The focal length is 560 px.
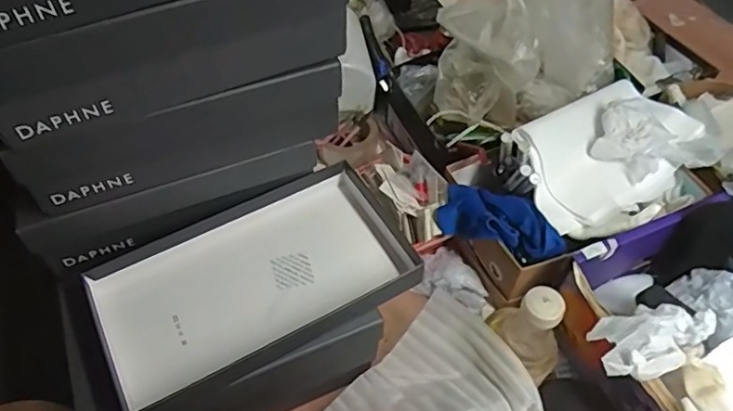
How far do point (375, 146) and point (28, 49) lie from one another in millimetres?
622

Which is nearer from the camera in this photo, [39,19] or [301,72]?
[39,19]

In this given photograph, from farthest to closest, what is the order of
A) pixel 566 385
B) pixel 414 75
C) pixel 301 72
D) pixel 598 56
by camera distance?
pixel 414 75 > pixel 598 56 > pixel 566 385 > pixel 301 72

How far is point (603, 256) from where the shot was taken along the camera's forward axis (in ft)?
2.166

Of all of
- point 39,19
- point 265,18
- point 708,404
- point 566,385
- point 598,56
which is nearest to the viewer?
point 39,19

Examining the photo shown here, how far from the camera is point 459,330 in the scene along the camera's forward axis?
0.652 meters

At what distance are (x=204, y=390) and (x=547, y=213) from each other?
1.545 ft

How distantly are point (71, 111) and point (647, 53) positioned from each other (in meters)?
0.916

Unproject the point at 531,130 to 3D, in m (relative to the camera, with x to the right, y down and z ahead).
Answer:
(0.216, -0.099, 0.751)

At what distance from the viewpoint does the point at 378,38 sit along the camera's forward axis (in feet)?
3.519

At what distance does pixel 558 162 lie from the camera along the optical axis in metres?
0.743

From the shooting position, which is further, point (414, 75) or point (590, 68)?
point (414, 75)

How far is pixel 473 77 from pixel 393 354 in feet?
1.373

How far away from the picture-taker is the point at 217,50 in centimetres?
44.8

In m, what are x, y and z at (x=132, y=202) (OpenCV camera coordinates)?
(-0.230, -0.003, 0.537)

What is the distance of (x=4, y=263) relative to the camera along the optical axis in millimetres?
1280

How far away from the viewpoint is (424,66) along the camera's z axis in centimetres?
91.5

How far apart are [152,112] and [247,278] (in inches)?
7.97

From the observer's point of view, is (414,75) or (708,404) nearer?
(708,404)

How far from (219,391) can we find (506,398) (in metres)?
0.303

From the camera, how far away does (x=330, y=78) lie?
0.522 meters

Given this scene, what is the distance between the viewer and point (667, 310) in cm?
57.7

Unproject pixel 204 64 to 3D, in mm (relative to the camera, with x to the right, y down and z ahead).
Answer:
(-133, -116, 452)
